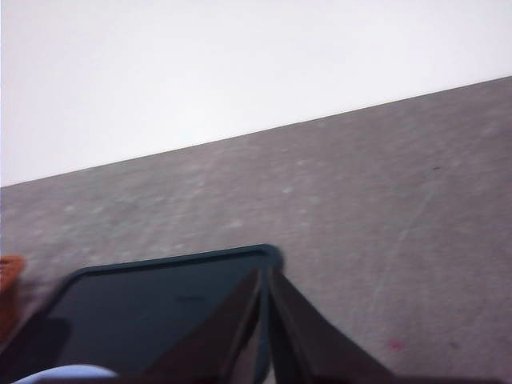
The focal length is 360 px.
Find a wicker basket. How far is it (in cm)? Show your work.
Position in the image: (13, 263)
Opposite edges: (12, 255), (12, 329)
Size in the image = 329 - 255 = 74 px
Real size ≈ 7.6 cm
Distance = focal length × real size / size in the image = 360 × 7.6 / 74 = 37.0 cm
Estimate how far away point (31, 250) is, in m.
0.536
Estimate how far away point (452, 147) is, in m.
0.470
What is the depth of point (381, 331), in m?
0.265
